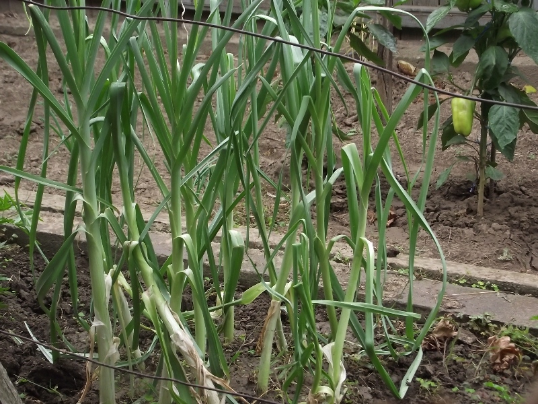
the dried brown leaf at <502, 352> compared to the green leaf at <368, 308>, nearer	The green leaf
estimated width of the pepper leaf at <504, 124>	0.07 meters
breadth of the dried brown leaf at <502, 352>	0.06 meters
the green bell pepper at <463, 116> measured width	0.05 meters
